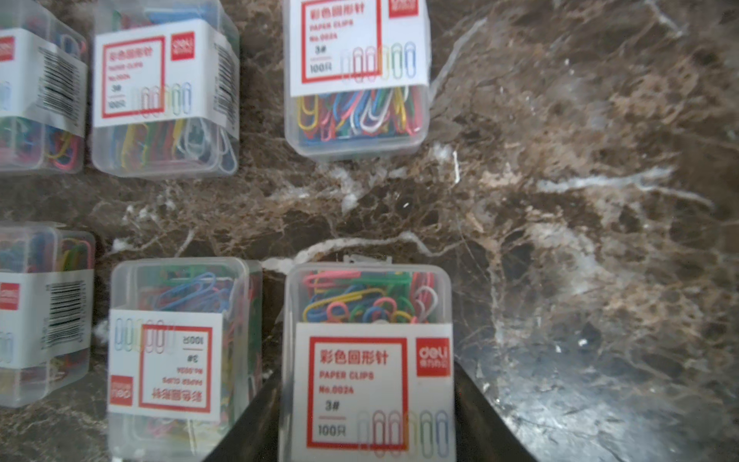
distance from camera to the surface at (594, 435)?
9.7 cm

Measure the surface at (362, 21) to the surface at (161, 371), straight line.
13.5 cm

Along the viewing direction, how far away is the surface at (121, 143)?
10.3 cm

